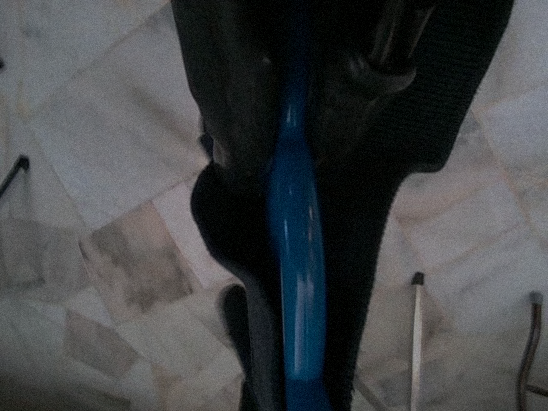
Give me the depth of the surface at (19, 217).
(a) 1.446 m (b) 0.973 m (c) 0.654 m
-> b
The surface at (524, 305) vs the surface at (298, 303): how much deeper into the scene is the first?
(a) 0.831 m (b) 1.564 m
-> a
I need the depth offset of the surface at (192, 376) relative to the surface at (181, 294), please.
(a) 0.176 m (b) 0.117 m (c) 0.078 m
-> a
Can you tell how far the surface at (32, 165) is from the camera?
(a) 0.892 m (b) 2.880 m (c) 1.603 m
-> a
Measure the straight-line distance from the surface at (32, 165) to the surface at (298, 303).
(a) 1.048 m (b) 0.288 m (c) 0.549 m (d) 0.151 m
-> a
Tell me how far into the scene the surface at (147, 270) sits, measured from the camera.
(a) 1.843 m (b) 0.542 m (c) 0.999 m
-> c
